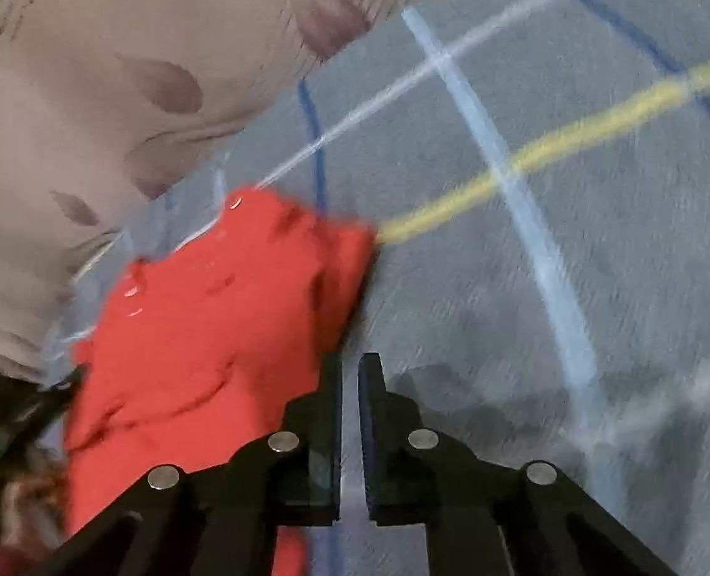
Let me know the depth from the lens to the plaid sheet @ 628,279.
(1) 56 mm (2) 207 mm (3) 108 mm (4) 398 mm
3
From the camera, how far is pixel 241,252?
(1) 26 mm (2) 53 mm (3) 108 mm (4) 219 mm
4
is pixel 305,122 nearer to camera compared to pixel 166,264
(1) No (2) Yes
2
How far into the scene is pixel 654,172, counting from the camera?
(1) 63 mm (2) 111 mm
2
